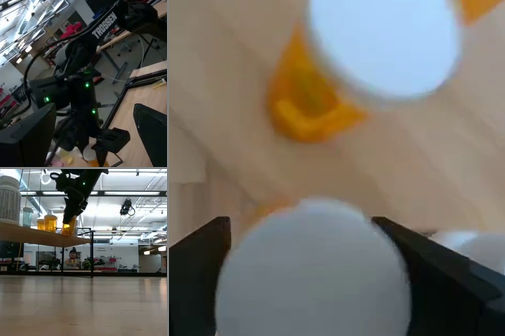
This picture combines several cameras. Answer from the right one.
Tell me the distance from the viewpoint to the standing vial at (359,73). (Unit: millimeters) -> approx. 91 mm
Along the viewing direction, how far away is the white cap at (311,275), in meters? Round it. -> approx. 0.08 m
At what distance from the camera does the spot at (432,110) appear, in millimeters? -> approx. 184 mm
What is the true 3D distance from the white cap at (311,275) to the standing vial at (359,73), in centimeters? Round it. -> approx. 5 cm
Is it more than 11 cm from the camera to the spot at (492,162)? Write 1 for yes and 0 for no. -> 1
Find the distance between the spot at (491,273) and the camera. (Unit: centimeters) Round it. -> approx. 8 cm
